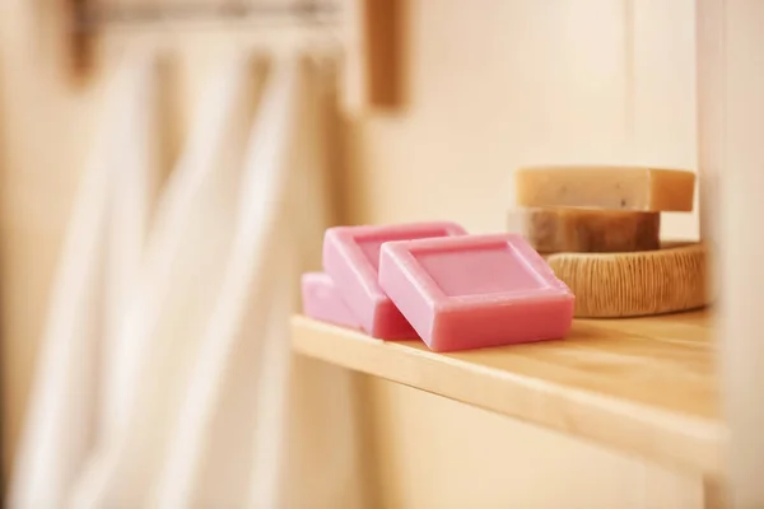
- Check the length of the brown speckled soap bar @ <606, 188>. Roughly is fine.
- 0.08 metres.
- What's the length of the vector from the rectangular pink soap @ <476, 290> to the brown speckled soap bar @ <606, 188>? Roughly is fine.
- 0.09 metres.
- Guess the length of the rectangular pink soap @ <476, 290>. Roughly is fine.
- 0.08 metres.
